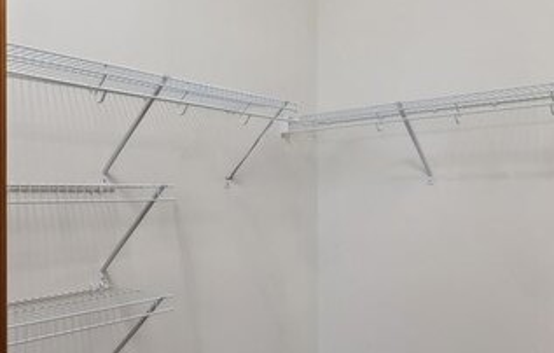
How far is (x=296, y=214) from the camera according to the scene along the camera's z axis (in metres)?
2.61

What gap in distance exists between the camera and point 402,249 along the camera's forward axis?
8.20 ft

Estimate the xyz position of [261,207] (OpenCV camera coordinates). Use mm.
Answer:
(-78, 135, 2405)

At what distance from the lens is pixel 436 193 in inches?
95.4

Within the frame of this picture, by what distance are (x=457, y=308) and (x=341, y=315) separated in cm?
53

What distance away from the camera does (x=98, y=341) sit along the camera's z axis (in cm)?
172

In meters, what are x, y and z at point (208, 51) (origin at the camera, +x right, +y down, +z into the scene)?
(-0.28, -0.50, 2.18)

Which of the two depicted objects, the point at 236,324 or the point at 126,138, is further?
the point at 236,324

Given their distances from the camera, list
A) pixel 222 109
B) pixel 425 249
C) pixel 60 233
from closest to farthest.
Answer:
pixel 60 233
pixel 222 109
pixel 425 249

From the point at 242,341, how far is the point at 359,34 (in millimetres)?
1497

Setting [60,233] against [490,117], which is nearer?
[60,233]

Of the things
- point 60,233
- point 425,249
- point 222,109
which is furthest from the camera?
point 425,249

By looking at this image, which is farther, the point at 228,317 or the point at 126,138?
the point at 228,317

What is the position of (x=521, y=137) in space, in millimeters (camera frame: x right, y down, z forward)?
(930, -150, 2265)

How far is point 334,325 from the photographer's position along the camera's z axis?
2.68 m

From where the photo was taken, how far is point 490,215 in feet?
7.59

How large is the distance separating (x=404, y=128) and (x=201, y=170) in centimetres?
93

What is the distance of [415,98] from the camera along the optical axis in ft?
8.18

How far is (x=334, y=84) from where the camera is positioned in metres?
2.70

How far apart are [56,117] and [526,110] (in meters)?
1.75

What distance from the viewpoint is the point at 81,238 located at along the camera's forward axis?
168 centimetres

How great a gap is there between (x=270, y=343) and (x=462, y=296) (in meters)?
0.83

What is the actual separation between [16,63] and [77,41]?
0.25 m
